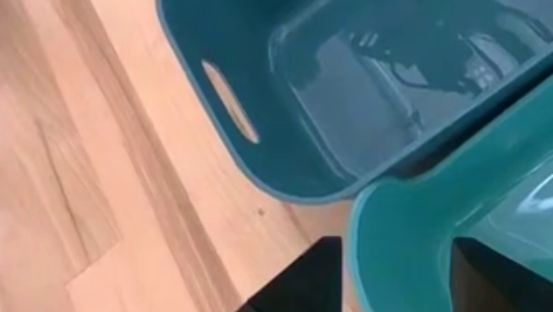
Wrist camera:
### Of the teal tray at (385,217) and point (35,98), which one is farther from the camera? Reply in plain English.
Ranking point (35,98) and the teal tray at (385,217) by depth, the farther comes out as point (35,98).

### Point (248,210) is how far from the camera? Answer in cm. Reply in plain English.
Measured from the camera, point (248,210) is 29 cm away.

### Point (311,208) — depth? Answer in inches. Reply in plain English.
The distance from the camera to point (311,208) is 11 in.

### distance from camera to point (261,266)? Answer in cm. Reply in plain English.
Measured from the camera, point (261,266) is 28 cm away.

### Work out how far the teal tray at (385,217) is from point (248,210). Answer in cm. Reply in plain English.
A string stretched from the teal tray at (385,217) to point (248,210) would measure 11 cm.

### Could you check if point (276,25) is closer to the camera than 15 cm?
Nope

